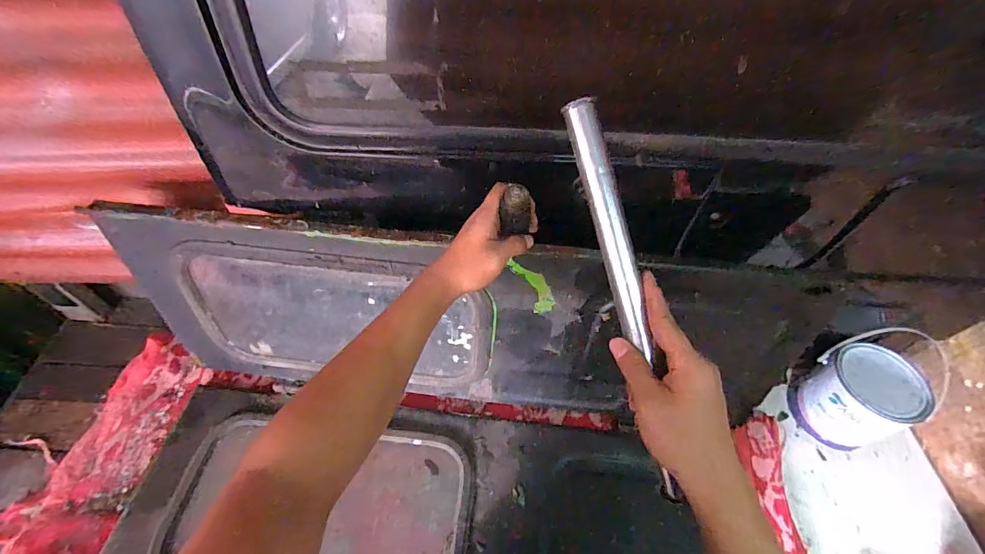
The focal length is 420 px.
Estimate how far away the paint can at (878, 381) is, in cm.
78.3
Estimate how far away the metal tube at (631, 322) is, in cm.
34.2
